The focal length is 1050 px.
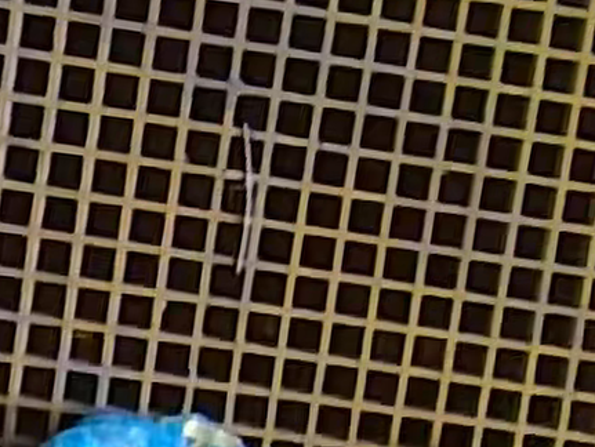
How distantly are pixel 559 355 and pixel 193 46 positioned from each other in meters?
0.413

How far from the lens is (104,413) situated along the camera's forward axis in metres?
0.911

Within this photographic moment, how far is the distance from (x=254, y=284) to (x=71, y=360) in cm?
17.1

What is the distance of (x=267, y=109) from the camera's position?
901 mm

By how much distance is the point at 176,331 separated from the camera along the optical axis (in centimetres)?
91.9

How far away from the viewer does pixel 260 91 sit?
2.949 feet

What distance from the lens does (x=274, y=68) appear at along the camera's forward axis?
0.896 metres

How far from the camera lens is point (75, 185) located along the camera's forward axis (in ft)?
2.976

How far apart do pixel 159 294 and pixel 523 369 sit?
325mm

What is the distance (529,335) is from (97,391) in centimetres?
37.9

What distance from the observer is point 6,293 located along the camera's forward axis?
35.98 inches

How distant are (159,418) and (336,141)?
0.283m

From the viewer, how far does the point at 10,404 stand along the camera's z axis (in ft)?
3.022

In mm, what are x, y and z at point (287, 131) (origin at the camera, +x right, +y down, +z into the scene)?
(-8, -78, 904)

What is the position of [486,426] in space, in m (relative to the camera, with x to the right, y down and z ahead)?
(0.167, 0.180, 0.918)

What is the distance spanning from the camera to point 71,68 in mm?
894

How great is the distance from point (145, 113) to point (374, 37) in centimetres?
20.3

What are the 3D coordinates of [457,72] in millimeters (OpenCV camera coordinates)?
(137, -129, 897)
